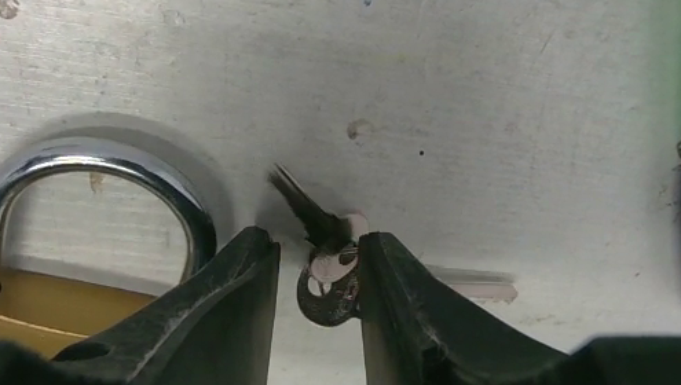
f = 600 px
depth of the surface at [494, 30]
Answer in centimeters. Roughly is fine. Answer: Close to 13 centimeters.
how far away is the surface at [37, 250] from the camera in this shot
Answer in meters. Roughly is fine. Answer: Depth: 0.15 meters.
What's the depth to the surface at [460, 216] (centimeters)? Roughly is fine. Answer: Roughly 16 centimeters.
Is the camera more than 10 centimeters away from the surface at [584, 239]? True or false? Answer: true
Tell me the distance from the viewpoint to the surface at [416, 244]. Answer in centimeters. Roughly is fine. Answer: The camera is 16 centimeters from the surface at [416, 244].
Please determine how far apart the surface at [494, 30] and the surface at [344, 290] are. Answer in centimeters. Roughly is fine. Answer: Roughly 8 centimeters.
